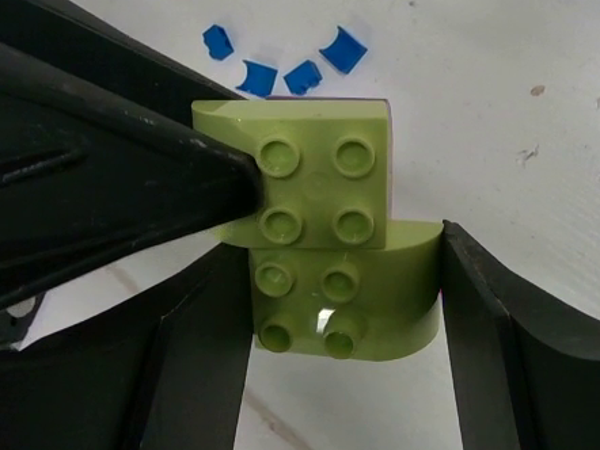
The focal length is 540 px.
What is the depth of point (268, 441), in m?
0.265
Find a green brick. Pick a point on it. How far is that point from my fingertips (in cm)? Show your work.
Where the fingertips would meet: at (350, 237), depth ≈ 14.9 cm
Green brick: at (319, 151), depth ≈ 12.0 cm
Ahead = object depth - fingertip depth = 12.0 - 14.9 = -2.9 cm
Right of the fingertips ≈ -0.6 cm
Down from the fingertips ≈ -2.3 cm
Distance = √(ahead² + right² + down²) = √((-2.9)² + (-0.6)² + (-2.3)²) = 3.7 cm
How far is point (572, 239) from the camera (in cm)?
21.6
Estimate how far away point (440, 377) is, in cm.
23.5
